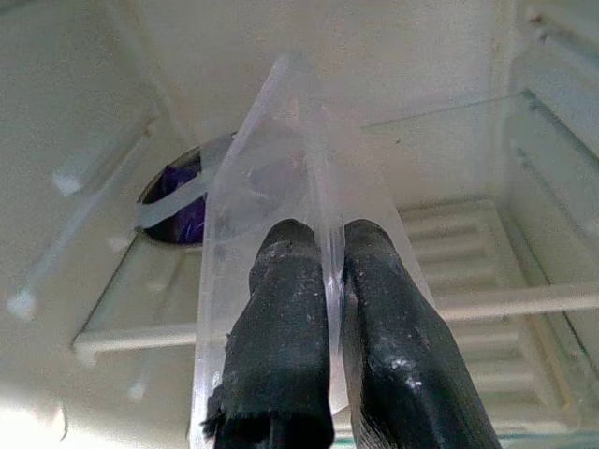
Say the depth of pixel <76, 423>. 26.0cm
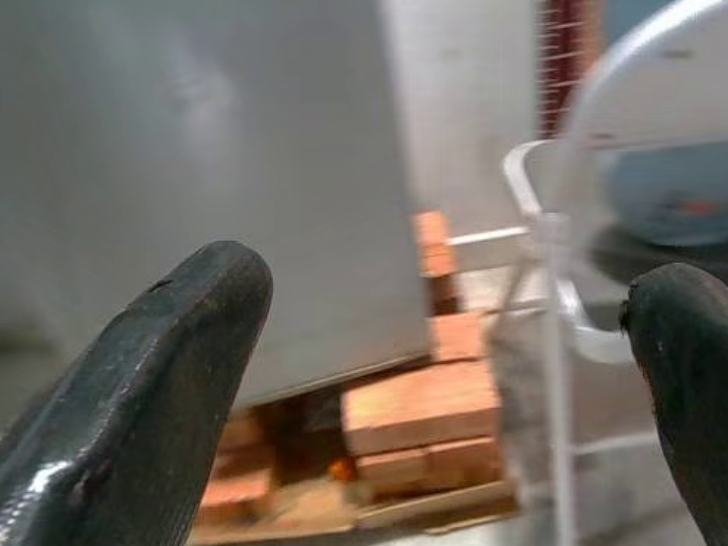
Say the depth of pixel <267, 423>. 95.9cm
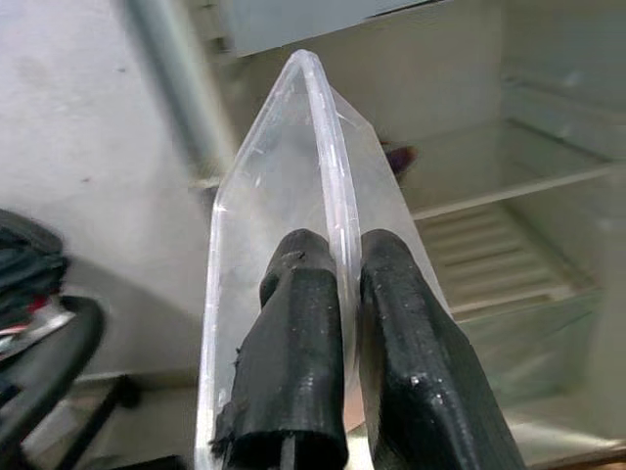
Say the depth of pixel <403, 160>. 51.0cm
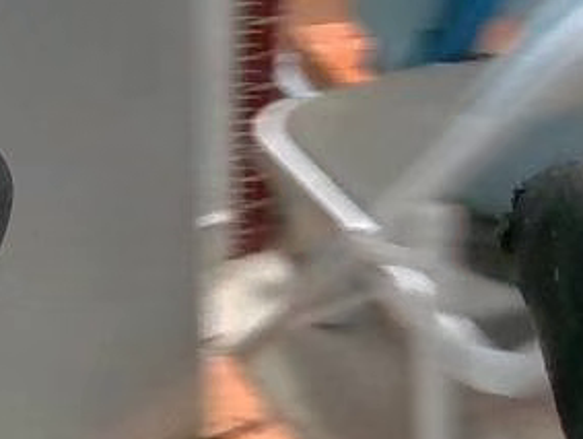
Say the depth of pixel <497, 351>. 65.5cm
